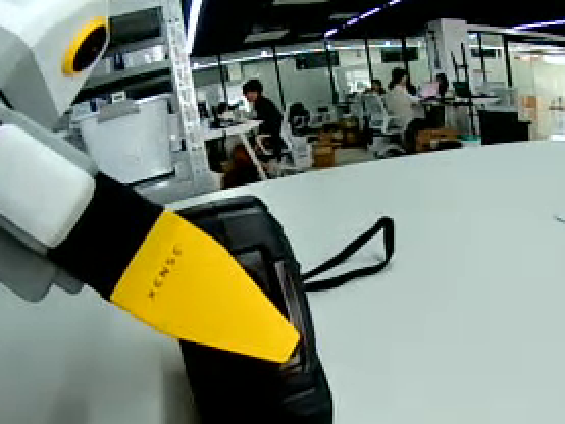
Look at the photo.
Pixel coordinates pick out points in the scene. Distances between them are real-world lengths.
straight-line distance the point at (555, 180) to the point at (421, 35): 6113 mm
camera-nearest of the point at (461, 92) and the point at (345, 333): the point at (345, 333)
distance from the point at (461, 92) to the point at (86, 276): 5301 mm
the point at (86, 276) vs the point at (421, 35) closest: the point at (86, 276)
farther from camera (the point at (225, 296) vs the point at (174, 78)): the point at (174, 78)
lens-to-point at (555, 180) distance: 464 mm
